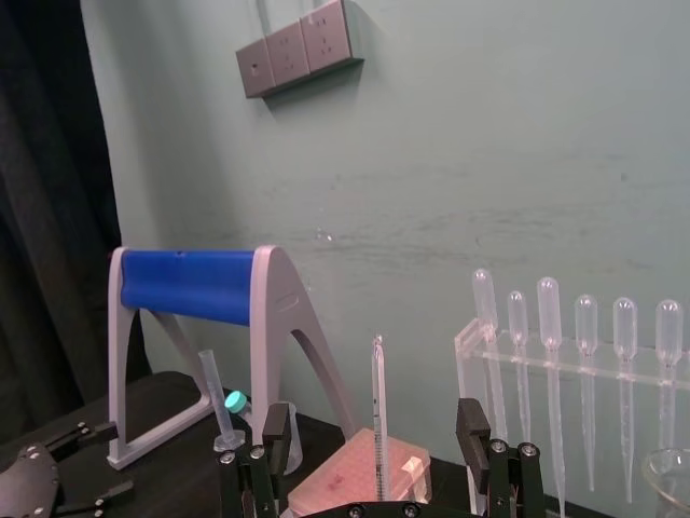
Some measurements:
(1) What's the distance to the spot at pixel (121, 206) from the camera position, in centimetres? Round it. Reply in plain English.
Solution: In camera coordinates, the spot at pixel (121, 206) has a depth of 135 centimetres.
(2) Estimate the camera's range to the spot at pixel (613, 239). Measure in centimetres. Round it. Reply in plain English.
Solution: The spot at pixel (613, 239) has a depth from the camera of 54 centimetres.
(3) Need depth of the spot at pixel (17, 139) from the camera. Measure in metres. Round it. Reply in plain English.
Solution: The spot at pixel (17, 139) has a depth from the camera of 0.77 metres.
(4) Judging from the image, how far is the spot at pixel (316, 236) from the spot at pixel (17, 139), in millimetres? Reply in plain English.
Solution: The Euclidean distance from the spot at pixel (316, 236) to the spot at pixel (17, 139) measures 578 millimetres.
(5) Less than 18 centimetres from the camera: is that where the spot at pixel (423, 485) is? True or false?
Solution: False.
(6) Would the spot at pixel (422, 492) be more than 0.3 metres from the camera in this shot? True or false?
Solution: True.
